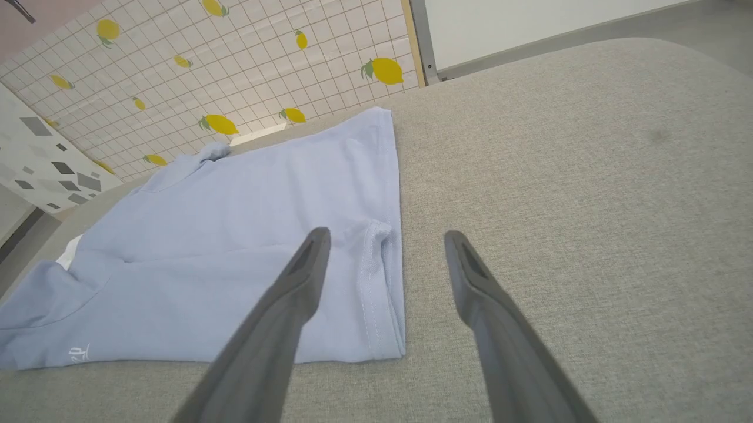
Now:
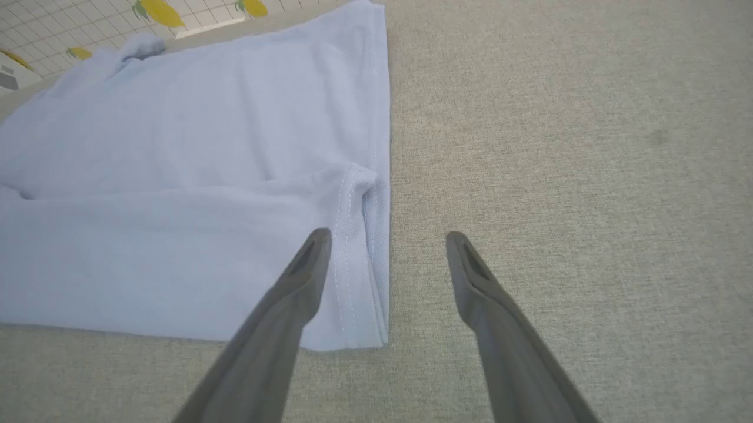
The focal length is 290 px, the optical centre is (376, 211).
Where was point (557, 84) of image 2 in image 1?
[526, 148]
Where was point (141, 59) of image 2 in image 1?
[214, 160]
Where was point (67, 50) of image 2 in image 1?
[143, 157]
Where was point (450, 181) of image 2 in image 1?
[448, 227]
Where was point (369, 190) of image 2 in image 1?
[386, 239]
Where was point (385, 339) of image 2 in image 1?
[402, 351]
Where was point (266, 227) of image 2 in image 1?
hidden
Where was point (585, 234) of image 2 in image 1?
[559, 257]
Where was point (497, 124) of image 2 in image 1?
[481, 182]
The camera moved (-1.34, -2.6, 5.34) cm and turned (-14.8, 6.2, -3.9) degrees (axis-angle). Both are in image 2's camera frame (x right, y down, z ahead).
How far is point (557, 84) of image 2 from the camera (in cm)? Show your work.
Same point in image 1: (526, 148)
Lens distortion: small
With the camera's turn undone = (526, 148) rotated by (14.8, -6.2, 3.9) degrees = (506, 79)
Parallax in x = 506 - 557 = -51 px
Pixels from centre = 506 - 376 = 130 px
Depth = (focal length * move right - pixels from centre * move ahead) / parallax = (290 * (-1.34) - 130 * 5.34) / (-51) = (-388.6 - 694.2) / (-51) = -1082.8 / (-51) = 21.2 cm
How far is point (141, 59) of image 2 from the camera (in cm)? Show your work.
Same point in image 1: (214, 160)
Lens distortion: too large to triangulate
Depth by eye ~ 31.7 cm
